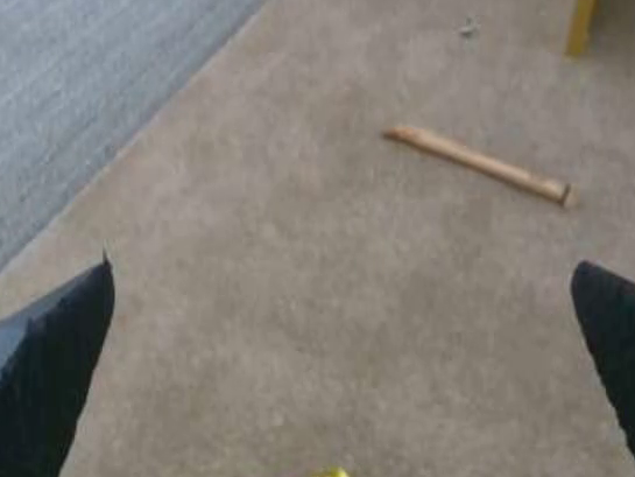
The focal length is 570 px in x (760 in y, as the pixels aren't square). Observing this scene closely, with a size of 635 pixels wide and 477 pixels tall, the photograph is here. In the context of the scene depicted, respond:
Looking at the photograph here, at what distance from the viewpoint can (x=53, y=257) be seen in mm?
680

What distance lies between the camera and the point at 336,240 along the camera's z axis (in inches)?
26.41

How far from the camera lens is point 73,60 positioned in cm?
101.2

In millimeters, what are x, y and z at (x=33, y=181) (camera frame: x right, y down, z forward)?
(-403, -60, 789)

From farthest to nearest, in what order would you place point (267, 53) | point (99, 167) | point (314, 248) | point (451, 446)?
point (267, 53) → point (99, 167) → point (314, 248) → point (451, 446)

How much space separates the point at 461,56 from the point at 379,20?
0.573 ft

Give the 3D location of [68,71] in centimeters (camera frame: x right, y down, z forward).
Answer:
(-43.7, -21.8, 98.8)

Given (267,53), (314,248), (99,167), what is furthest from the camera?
(267,53)

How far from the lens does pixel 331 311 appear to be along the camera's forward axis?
60.0cm

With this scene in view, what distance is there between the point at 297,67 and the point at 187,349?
475mm

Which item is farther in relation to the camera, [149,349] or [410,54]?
[410,54]

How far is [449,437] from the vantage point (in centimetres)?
49.9

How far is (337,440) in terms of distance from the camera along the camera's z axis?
1.654ft

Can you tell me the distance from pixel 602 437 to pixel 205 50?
779 millimetres

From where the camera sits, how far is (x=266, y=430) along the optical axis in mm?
513

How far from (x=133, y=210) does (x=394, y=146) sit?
13.92 inches

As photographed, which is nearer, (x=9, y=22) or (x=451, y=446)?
(x=451, y=446)

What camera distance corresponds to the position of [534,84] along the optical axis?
86.3cm

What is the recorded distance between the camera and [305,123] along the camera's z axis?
32.68 inches

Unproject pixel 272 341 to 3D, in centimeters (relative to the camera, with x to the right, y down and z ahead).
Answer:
(-4.7, 7.9, 57.9)

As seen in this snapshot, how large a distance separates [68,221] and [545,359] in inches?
22.77

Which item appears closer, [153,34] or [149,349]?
[149,349]

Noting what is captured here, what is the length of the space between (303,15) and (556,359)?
693 millimetres
